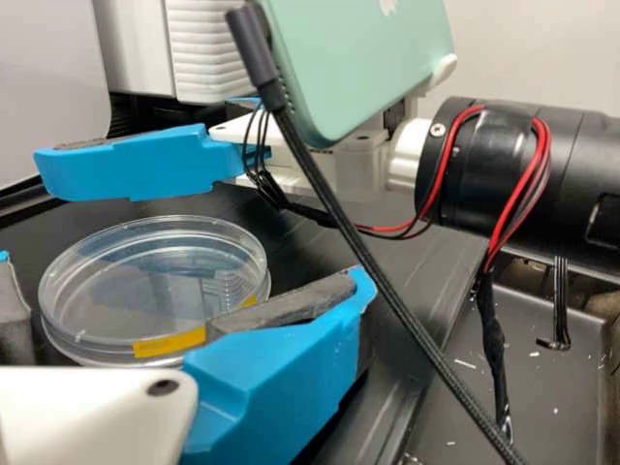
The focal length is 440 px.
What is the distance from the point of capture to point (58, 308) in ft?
0.55

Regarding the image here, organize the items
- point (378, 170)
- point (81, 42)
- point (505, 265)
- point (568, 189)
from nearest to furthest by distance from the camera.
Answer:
point (568, 189)
point (378, 170)
point (81, 42)
point (505, 265)

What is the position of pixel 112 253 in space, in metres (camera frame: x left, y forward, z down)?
(0.090, 0.204, 0.011)

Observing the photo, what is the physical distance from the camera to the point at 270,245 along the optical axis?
247 millimetres

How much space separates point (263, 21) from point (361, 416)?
0.411 ft

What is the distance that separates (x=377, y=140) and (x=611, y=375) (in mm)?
334

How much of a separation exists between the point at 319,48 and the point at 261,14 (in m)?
0.02

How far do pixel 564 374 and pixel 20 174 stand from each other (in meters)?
0.45

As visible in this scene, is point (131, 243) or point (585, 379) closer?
point (131, 243)

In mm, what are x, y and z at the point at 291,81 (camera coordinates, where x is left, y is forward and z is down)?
(4, 113, -38)

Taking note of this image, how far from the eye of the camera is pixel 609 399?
347 mm

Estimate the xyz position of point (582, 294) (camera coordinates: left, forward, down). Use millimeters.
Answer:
(-274, 435, 65)

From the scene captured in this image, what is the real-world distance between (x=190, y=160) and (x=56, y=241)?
93mm

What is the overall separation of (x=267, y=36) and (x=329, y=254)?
14.8 cm

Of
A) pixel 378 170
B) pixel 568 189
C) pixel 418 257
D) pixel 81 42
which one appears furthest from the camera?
pixel 81 42

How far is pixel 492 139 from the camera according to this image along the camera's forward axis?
6.14 inches

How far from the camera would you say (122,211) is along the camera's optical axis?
0.900 ft

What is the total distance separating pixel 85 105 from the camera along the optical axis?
1.068 ft

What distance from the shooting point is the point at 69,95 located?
0.31m

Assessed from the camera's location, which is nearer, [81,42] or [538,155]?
[538,155]

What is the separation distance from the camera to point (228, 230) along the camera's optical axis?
215 millimetres

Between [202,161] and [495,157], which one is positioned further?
[202,161]

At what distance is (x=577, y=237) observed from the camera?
149 millimetres
